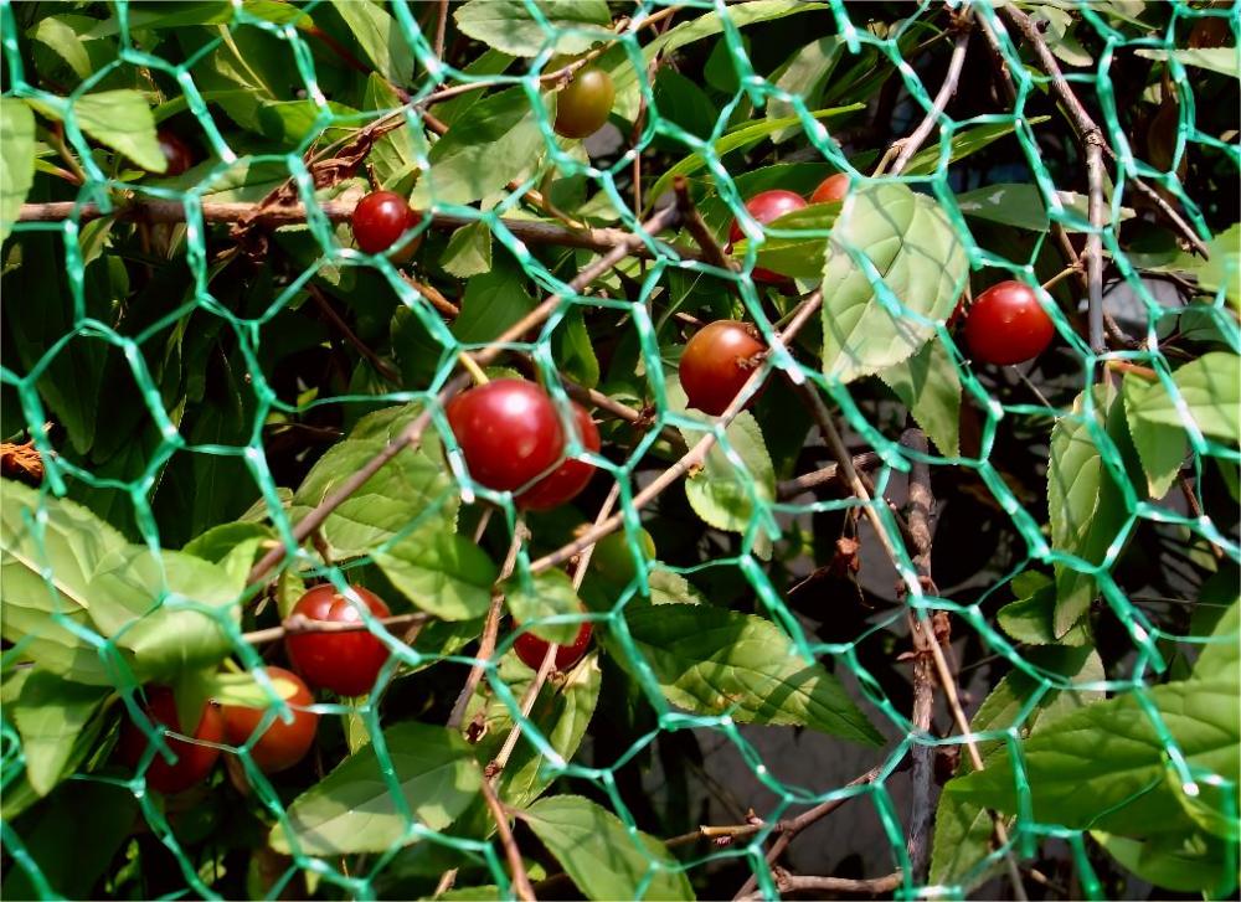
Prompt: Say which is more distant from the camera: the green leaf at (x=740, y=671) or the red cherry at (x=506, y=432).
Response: the green leaf

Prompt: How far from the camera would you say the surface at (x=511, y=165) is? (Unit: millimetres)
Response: 260 mm

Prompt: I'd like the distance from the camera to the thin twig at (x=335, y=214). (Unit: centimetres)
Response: 27.1 cm

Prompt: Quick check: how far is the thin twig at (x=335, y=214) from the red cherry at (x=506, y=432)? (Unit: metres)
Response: 0.062 m

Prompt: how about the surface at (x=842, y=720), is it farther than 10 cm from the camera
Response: yes

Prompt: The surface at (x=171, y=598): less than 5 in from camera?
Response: no

